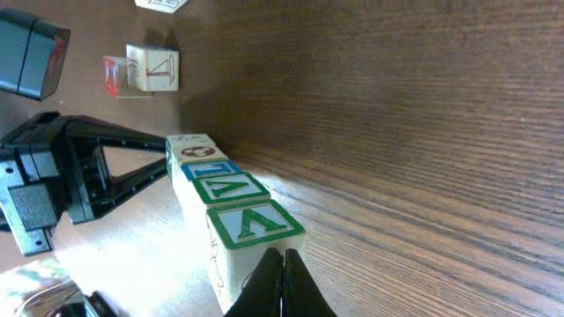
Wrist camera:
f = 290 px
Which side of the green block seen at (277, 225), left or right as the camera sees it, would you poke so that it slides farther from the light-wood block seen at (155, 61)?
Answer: Left
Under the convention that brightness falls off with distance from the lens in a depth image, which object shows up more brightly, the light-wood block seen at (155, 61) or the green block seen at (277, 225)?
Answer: The green block
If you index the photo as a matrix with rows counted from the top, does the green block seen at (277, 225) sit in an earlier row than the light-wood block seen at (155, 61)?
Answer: No
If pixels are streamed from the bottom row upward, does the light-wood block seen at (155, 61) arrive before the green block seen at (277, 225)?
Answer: No
